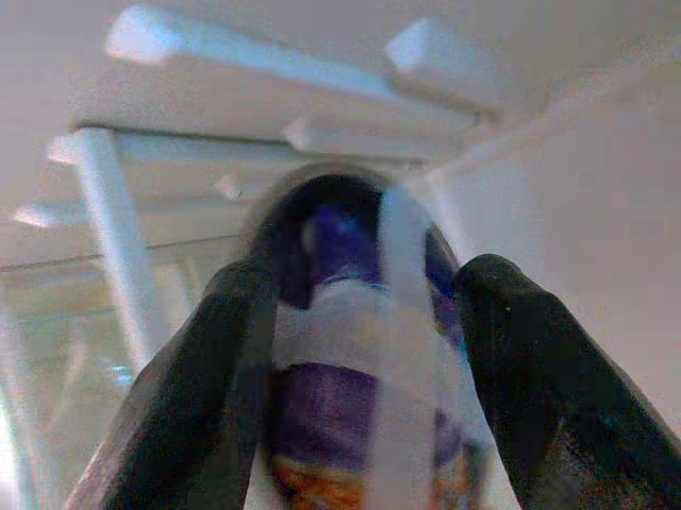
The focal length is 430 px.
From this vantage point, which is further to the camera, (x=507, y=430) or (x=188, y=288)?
(x=188, y=288)

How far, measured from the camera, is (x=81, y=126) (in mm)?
118

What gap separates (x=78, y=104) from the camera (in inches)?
4.23

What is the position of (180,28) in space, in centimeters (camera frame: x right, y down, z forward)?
(-3.3, -4.7, 9.1)

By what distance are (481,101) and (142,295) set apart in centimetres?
15.7

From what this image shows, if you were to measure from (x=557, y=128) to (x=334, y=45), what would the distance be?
206 mm

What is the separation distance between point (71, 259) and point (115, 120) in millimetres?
171

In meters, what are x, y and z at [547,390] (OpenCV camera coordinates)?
(0.030, 0.020, 0.061)

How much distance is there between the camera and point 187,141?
142mm

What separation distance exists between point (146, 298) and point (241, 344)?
0.250 ft

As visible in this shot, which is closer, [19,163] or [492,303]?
[492,303]

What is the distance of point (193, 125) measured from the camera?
134 millimetres

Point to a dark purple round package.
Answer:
(358, 425)

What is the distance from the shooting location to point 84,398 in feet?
0.938

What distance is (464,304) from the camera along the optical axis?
0.298 ft

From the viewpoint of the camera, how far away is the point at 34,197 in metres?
0.151

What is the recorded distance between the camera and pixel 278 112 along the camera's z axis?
0.140 meters

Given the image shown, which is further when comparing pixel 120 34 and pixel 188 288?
pixel 188 288
